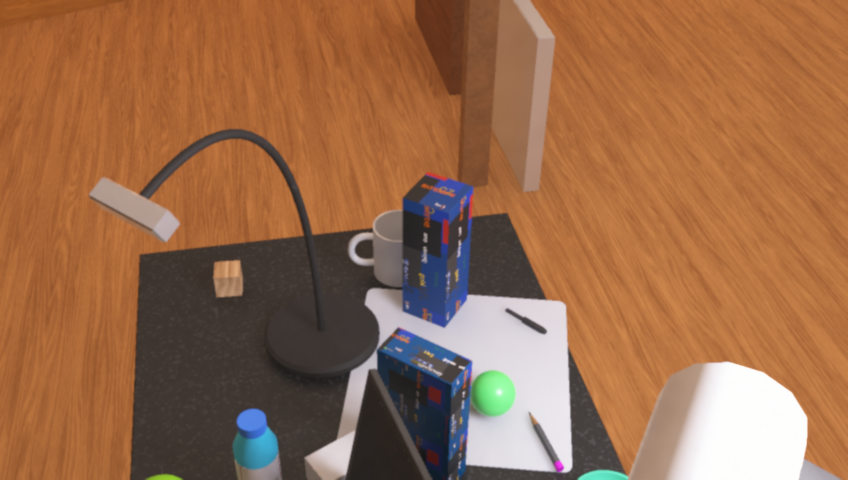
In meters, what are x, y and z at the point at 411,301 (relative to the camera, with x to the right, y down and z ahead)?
(-0.017, 0.084, 1.306)

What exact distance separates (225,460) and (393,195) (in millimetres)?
1929

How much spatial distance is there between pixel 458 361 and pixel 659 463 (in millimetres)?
393

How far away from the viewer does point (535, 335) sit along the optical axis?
1295 millimetres

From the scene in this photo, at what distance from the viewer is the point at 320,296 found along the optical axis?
4.037ft

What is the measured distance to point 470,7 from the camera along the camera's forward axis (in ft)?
8.715

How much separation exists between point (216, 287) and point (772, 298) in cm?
181.7

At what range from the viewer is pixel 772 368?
2438mm

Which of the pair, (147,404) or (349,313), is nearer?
(147,404)

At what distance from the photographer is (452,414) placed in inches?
39.68

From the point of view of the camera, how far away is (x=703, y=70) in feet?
12.069

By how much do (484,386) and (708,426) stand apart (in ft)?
1.738

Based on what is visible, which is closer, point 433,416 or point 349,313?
point 433,416

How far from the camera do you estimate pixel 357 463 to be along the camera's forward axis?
1.015 meters

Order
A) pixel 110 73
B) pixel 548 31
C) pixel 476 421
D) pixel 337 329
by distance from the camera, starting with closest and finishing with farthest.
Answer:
pixel 476 421 → pixel 337 329 → pixel 548 31 → pixel 110 73

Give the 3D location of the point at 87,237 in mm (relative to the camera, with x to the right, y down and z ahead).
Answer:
(-990, -7, 2819)

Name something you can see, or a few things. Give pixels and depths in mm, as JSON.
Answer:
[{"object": "box", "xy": [436, 248], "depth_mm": 1226}]

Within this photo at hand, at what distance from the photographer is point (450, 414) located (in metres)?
1.003
